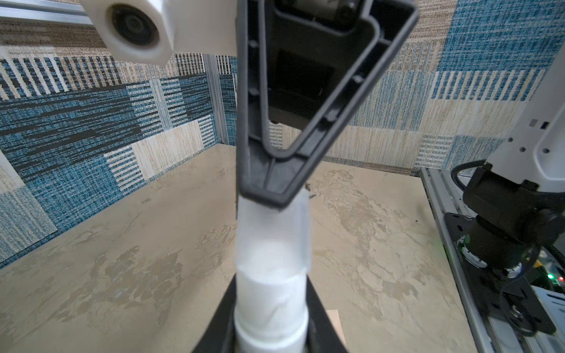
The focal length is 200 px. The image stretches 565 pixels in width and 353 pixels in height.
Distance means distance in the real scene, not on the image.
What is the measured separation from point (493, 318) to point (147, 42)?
45.1 centimetres

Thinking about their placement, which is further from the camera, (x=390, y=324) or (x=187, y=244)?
(x=187, y=244)

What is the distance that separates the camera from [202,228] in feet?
1.37

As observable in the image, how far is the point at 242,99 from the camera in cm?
6.4

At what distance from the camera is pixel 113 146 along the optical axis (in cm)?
52.1

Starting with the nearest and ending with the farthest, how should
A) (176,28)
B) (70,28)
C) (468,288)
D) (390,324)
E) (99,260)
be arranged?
(176,28), (390,324), (468,288), (99,260), (70,28)

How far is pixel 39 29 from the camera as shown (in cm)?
37.7

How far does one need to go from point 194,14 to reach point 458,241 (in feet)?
1.58

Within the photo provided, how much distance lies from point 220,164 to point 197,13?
0.58m

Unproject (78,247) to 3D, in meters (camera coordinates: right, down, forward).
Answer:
(-0.376, 0.141, 0.386)

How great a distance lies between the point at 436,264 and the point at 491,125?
0.40 m

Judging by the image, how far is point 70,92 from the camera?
43.2 centimetres

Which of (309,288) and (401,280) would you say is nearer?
(309,288)

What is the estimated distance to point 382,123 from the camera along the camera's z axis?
1.910 feet

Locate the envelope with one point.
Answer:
(335, 321)

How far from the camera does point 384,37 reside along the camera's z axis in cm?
7.1

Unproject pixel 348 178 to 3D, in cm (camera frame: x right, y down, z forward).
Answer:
(21.6, 2.1, 55.2)

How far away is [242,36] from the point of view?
6.7 cm
